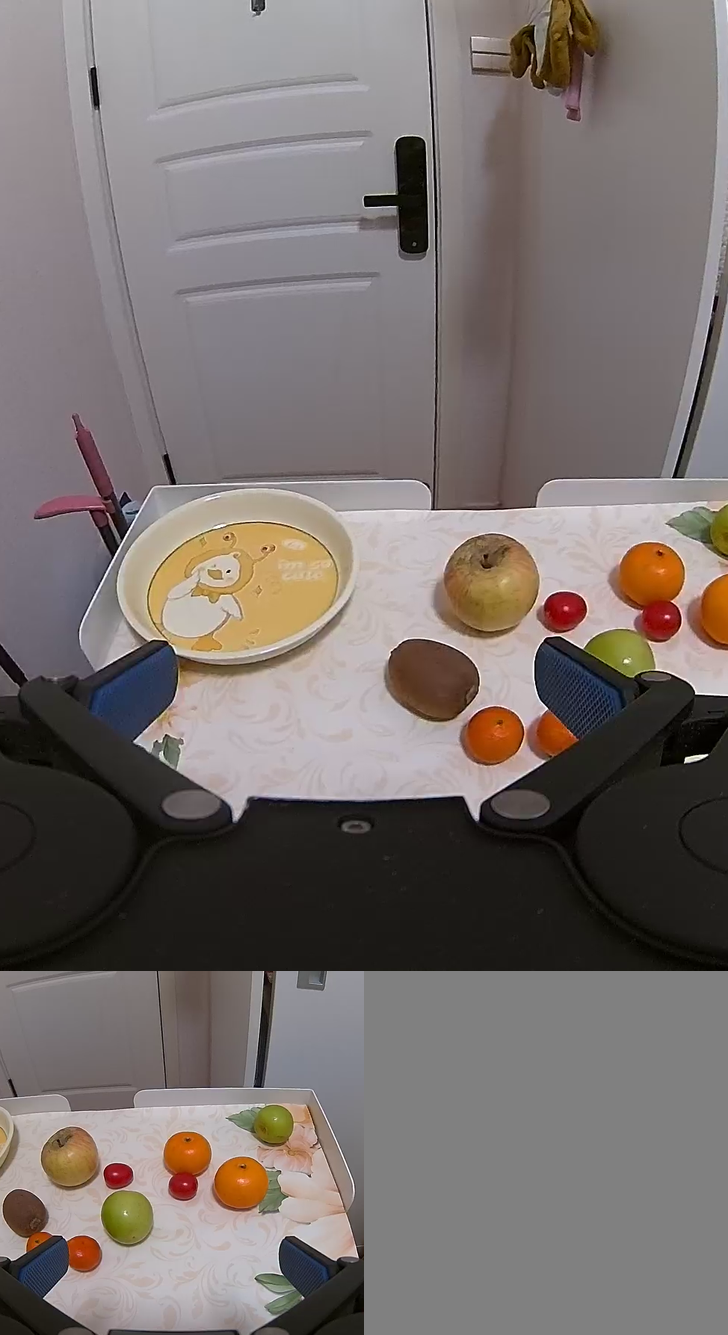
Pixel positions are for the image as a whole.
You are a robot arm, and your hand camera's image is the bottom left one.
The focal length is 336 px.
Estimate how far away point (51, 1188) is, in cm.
41.6
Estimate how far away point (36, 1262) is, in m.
0.104
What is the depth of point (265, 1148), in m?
0.449
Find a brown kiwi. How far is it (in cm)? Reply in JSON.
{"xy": [24, 1212], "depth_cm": 35.2}
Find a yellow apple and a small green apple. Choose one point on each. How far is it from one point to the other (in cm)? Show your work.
Yellow apple: at (69, 1163), depth: about 37.6 cm
Small green apple: at (273, 1123), depth: about 42.3 cm
Gap across the image: about 25.7 cm
Depth gap = 42.3 - 37.6 = 4.7 cm
Straight-line distance = sqrt(gap across the image^2 + depth gap^2) = sqrt(25.7^2 + 4.7^2) = 26.1 cm
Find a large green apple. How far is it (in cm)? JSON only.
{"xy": [126, 1216], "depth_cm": 32.9}
